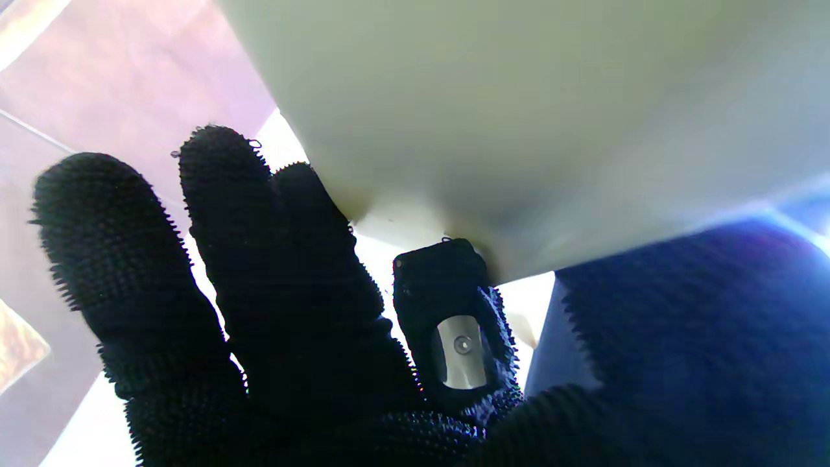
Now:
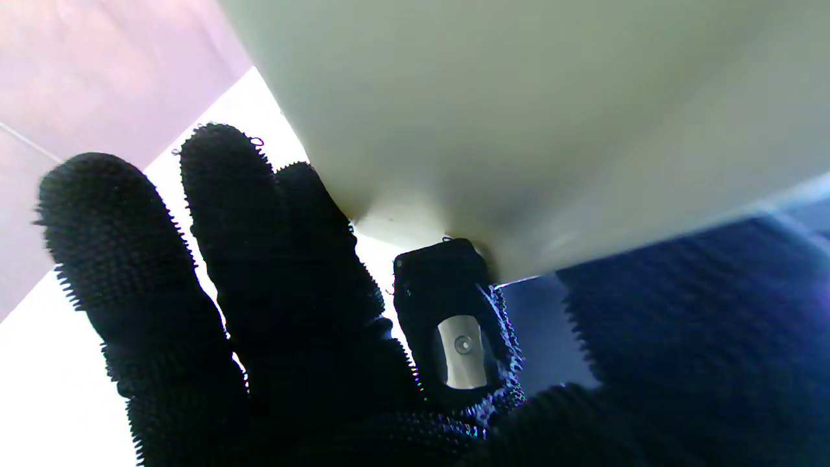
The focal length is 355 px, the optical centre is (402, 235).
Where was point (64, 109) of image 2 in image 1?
[149, 148]
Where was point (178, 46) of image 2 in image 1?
[232, 75]
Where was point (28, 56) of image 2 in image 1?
[115, 107]
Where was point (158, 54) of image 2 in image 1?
[216, 86]
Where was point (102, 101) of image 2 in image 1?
[177, 136]
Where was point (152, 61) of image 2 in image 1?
[212, 93]
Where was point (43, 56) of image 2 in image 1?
[126, 105]
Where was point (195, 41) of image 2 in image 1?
[245, 69]
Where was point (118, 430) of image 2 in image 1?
hidden
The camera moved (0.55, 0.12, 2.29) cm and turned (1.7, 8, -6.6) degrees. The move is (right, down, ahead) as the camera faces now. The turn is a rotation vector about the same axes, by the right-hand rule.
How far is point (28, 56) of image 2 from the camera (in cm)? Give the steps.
Same point in image 1: (115, 107)
Lens distortion: too large to triangulate
Estimated depth ≈ 40.9 cm
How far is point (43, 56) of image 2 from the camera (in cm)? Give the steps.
Same point in image 1: (126, 105)
Lens distortion: too large to triangulate
Estimated depth ≈ 41.8 cm
